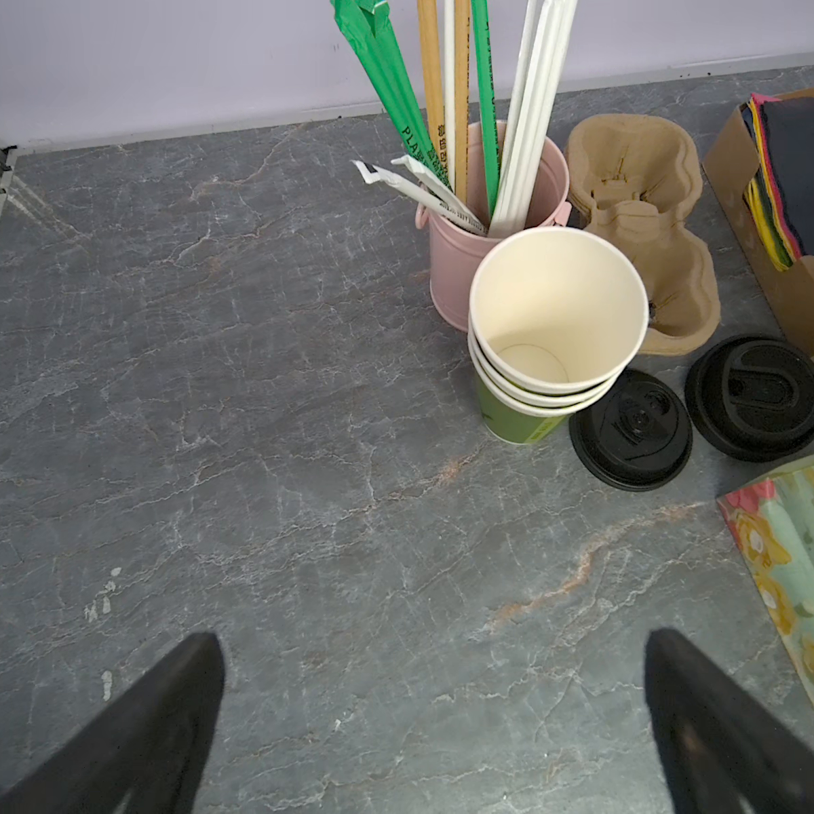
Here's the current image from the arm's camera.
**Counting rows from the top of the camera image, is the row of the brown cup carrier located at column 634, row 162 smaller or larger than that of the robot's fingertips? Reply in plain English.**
The row number is smaller for the brown cup carrier located at column 634, row 162.

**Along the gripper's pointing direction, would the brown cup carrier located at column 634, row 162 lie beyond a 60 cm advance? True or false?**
false

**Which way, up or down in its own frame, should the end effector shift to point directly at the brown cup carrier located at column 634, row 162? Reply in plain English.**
In the tool frame, pointing straight at the brown cup carrier located at column 634, row 162 requires the gripper to move up.

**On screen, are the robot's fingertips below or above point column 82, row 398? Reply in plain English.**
The robot's fingertips appear below point column 82, row 398 in the photo.

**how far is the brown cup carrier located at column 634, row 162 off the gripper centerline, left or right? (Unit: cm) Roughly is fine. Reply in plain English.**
Centering the tool tip on the brown cup carrier located at column 634, row 162 calls for a sideways translation of 19 cm right.

